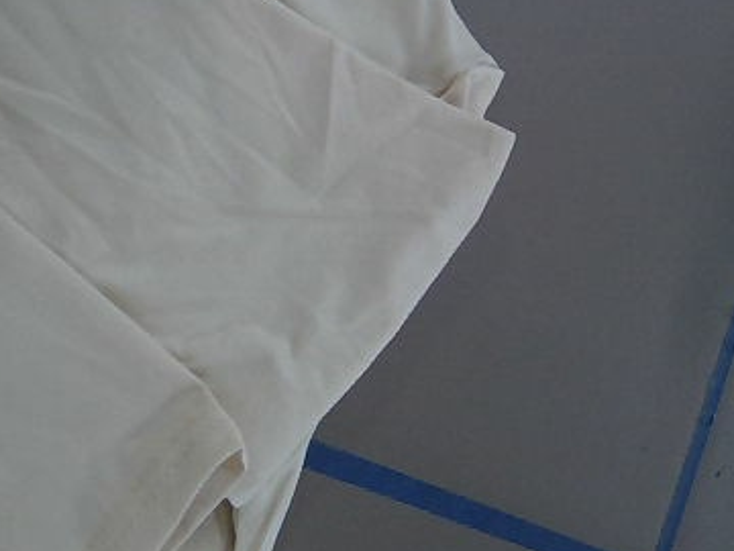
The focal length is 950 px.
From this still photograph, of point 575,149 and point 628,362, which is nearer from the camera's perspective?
point 575,149

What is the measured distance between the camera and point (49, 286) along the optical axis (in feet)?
0.881

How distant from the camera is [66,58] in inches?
10.56

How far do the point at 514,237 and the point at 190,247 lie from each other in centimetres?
13.6

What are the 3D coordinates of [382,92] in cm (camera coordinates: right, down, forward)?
(0.5, -6.1, 31.6)

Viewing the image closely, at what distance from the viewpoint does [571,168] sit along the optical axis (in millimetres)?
383

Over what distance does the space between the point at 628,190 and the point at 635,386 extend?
8.5 cm

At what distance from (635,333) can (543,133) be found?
10.0 cm

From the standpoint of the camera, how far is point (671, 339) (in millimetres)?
423

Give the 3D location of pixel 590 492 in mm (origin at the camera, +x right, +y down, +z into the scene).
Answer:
(94, 92, 401)

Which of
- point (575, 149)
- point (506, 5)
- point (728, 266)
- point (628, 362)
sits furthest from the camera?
point (728, 266)

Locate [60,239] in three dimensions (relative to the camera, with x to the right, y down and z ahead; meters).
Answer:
(-0.087, -0.010, 0.271)

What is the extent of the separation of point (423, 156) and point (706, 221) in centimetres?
17.7

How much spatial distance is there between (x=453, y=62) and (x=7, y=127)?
15.7cm

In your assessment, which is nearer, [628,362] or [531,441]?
[531,441]

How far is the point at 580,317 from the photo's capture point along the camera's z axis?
0.391 m

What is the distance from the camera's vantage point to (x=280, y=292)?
1.007 feet

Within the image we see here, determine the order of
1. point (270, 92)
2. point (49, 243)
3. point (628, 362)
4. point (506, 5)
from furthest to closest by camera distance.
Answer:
point (628, 362)
point (506, 5)
point (270, 92)
point (49, 243)

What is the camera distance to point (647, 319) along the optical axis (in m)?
0.413

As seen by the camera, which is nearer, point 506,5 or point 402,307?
point 402,307

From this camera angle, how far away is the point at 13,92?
261 millimetres

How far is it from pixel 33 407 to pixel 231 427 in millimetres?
57

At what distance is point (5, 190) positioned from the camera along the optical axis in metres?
0.261
